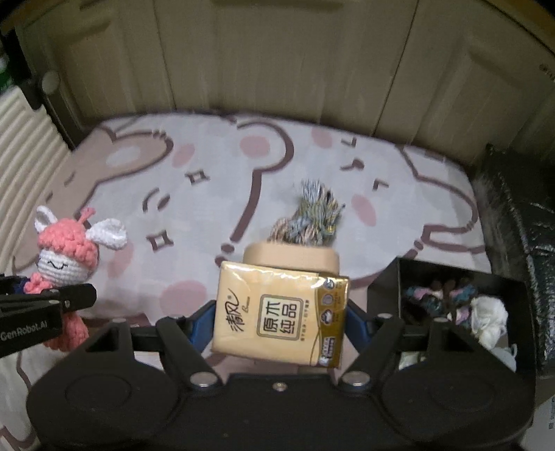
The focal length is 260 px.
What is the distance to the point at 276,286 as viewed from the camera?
0.405ft

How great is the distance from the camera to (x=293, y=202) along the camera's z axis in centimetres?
31.2

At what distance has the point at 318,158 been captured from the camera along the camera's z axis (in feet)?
1.170

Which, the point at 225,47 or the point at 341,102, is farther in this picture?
the point at 341,102

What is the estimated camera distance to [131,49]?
30.2 cm

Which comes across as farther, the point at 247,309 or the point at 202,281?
the point at 202,281

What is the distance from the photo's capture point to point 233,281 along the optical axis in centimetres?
12.5

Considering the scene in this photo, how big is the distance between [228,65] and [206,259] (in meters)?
0.285

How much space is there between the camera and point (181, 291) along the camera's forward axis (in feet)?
0.801

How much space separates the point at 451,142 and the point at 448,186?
85mm

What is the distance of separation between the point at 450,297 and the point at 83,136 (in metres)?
0.698

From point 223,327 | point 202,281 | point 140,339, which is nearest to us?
point 140,339

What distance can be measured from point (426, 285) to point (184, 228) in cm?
27.0

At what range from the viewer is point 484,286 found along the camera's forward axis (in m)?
0.216

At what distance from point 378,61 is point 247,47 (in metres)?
0.182

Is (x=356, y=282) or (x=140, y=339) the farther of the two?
(x=356, y=282)

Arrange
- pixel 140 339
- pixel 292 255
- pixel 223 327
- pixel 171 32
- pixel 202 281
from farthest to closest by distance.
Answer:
pixel 171 32, pixel 202 281, pixel 292 255, pixel 223 327, pixel 140 339

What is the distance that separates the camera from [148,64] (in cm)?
33.2

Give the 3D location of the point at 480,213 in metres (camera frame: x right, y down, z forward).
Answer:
(0.326, -0.025, 0.324)

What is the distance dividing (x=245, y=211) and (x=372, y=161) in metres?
0.202

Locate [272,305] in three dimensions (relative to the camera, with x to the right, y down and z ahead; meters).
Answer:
(-0.003, 0.038, 0.121)

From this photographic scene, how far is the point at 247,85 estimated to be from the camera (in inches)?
14.19

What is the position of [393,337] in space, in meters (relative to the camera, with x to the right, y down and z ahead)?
(0.038, 0.036, 0.073)
